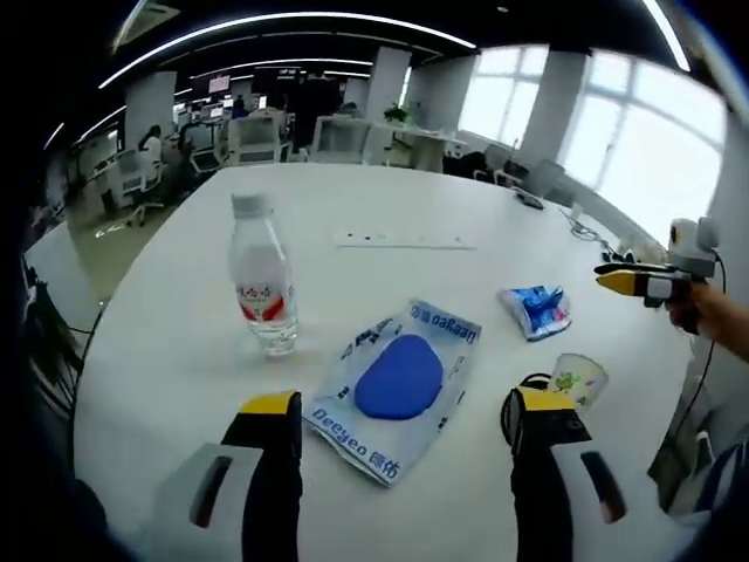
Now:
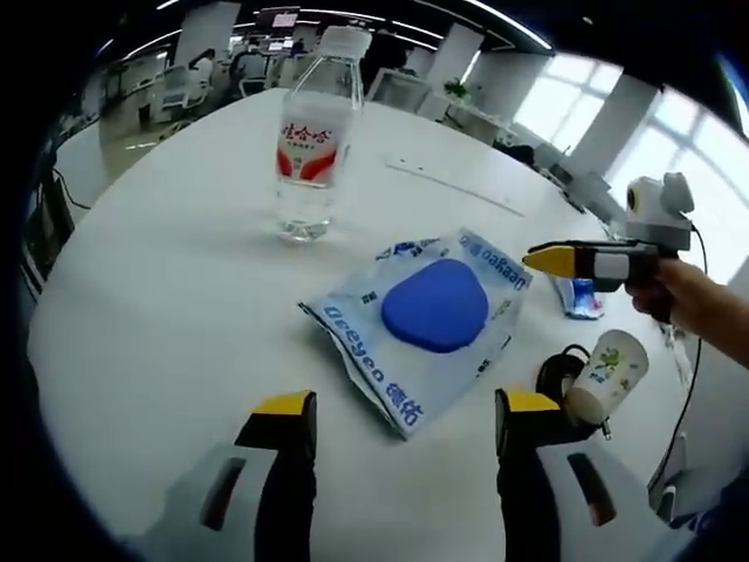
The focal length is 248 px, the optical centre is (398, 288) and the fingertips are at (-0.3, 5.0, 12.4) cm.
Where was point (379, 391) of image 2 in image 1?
[364, 461]
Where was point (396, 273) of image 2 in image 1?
[361, 363]
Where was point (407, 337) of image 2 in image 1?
[379, 415]
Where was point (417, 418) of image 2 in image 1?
[396, 472]
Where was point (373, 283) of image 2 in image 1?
[345, 379]
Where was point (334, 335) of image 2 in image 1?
[323, 432]
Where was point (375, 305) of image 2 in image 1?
[349, 396]
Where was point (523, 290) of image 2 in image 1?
[475, 343]
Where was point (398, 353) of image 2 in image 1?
[374, 429]
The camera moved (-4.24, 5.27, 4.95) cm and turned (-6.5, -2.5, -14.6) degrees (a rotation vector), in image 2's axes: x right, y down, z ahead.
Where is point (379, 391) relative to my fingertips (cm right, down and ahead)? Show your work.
Same point in image 1: (364, 461)
Lens distortion: too large to triangulate
Estimated depth ≈ 13.1 cm
Right of the camera ≈ -1.1 cm
Down from the camera ≈ 5.8 cm
Offset = (right, down, depth) − fingertips = (-1.1, 5.8, 13.1) − (-0.3, 5.0, 12.4) = (-0.8, 0.8, 0.7) cm
Would closing now pinch that exact spot? maybe
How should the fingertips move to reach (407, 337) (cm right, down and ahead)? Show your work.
Same point in image 1: (379, 415)
Lens distortion: too large to triangulate
Estimated depth ≈ 17.2 cm
Right of the camera = (x − centre x) × depth / focal length = (407 − 398) × 17.2 / 248 = 0.6 cm
Down from the camera = (y − centre y) × depth / focal length = (337 − 288) × 17.2 / 248 = 3.4 cm
Offset = (right, down, depth) − fingertips = (0.6, 3.4, 17.2) − (-0.3, 5.0, 12.4) = (0.9, -1.6, 4.8) cm
Would closing now pinch that exact spot? no
